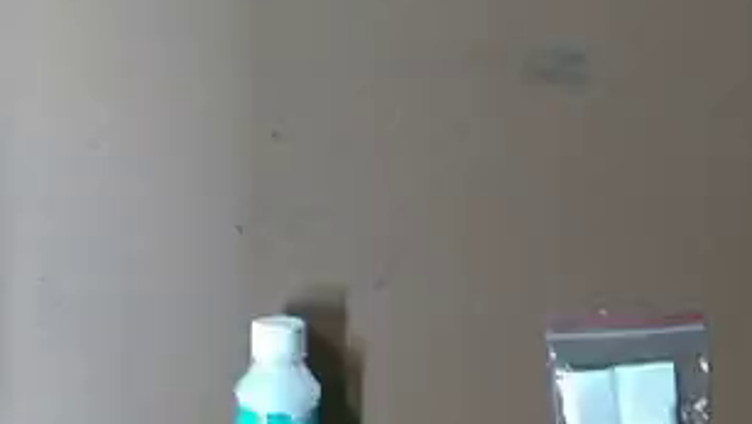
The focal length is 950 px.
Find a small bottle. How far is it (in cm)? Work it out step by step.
Pixel: (278, 393)
Edge pixels: (238, 412), (317, 412)
Span in the image = 317 - 238 = 79 px
Real span: about 4.2 cm
Depth = focal length * real span / span in the image = 950 * 4.2 / 79 = 50.5 cm
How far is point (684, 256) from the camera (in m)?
0.54
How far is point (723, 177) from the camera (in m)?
0.53
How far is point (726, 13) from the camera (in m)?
0.52
